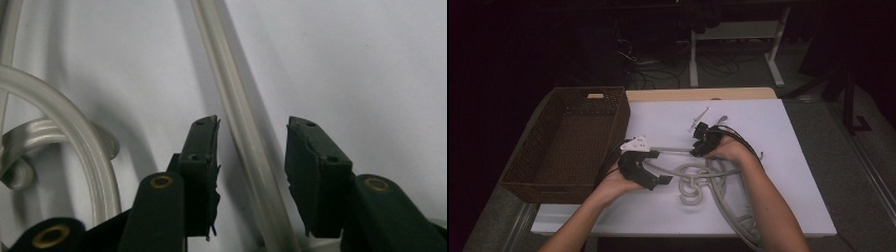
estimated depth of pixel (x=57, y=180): 12 centimeters
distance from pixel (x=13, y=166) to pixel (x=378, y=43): 18 centimeters
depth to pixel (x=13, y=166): 12 centimeters
